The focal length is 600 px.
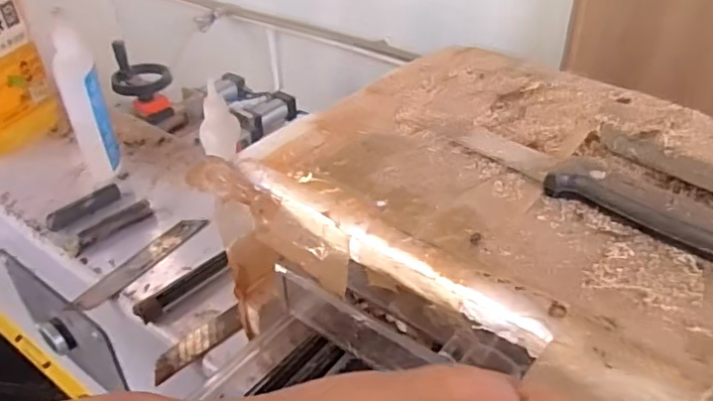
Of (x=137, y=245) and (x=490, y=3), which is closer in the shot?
(x=137, y=245)

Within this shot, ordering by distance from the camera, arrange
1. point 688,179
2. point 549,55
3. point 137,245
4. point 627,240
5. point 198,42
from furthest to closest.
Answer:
point 198,42 → point 549,55 → point 137,245 → point 688,179 → point 627,240

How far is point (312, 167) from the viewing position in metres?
0.241

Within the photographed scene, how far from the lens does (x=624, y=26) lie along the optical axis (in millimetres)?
1212

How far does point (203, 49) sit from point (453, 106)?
2.031m

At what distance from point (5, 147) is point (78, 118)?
0.361ft

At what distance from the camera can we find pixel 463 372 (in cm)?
15.8

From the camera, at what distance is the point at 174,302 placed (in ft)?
1.189

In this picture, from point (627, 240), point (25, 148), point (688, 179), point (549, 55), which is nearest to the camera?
point (627, 240)

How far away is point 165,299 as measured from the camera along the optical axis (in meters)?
0.358

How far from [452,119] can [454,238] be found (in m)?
0.084

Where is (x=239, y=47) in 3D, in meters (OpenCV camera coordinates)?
(-0.418, -0.551, 2.169)

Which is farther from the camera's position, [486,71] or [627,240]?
[486,71]

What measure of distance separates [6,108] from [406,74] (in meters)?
0.358

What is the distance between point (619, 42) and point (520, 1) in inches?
12.82

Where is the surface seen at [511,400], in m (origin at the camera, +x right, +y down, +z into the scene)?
(0.041, 0.052, 0.154)

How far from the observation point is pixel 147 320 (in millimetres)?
354

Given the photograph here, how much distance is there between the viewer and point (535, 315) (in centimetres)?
17.7

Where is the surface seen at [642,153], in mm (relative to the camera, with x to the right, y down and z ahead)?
(116, -19, 237)

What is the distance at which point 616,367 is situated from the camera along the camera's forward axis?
156 millimetres

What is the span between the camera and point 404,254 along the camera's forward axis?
0.660 ft

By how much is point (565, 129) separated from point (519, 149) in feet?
0.107

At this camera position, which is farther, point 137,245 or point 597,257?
point 137,245
